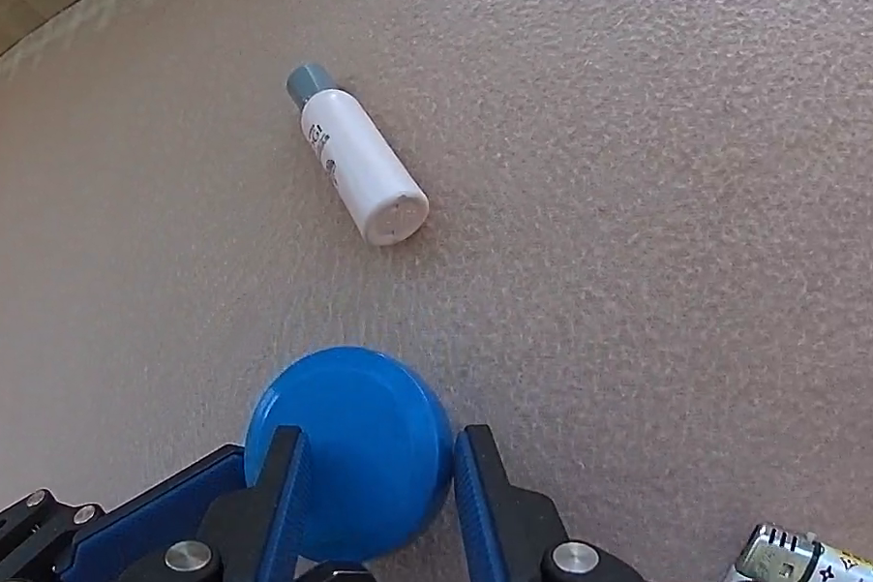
(1) To crop the white bottle at (363, 160) out of the photo while keeping the blue disc at (348, 450), which edge should you trim from: bottom or top?
Solution: top
(2) In a top-to-bottom list of what's in the photo, would the blue disc at (348, 450) be placed after the white bottle at (363, 160)?
Solution: yes
